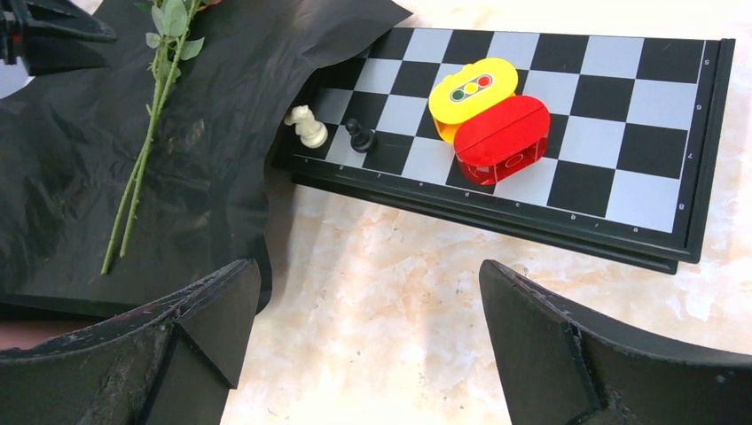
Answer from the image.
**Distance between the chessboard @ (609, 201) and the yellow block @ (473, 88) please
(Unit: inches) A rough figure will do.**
5 inches

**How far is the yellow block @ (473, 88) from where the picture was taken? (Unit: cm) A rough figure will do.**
27 centimetres

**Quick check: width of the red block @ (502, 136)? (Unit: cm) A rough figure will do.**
6 centimetres

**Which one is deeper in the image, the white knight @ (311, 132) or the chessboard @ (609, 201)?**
the white knight

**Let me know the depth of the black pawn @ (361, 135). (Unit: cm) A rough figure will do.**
31 centimetres

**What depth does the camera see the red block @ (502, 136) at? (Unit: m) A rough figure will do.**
0.25 metres

